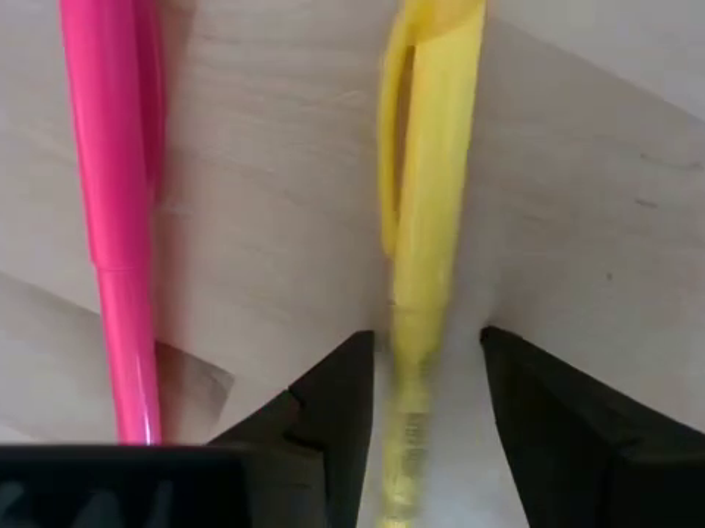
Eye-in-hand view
How much distance separates the camera from point x=122, y=72? I need it in cm. Roughly is fine.
9

depth of the pink pen at x=110, y=206
I need it in cm. Roughly is fine.
10

depth from camera for the yellow pen at x=425, y=220
I need it in cm. Roughly is fine.
9

Please tell me whether point x=617, y=157 or point x=175, y=228 is farther from the camera.
point x=175, y=228

How far are the pink pen at x=110, y=206 and the yellow pen at x=425, y=220 from each other? I need it in cm. Roughly is fine.
6

Estimate how far from the lens point x=438, y=379 is. I need it in cm. Roughly is fine.
10

Need depth of point x=260, y=172 from the camera. I need it in cm. Roughly is fine.
10

